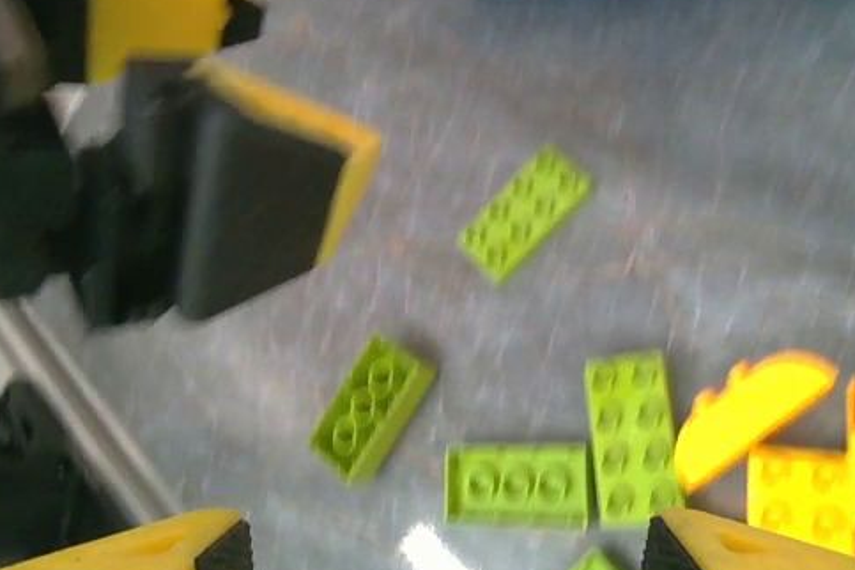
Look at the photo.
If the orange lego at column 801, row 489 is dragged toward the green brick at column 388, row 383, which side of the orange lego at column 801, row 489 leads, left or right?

Left.

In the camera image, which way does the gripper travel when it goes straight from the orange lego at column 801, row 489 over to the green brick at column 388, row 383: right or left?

Left.

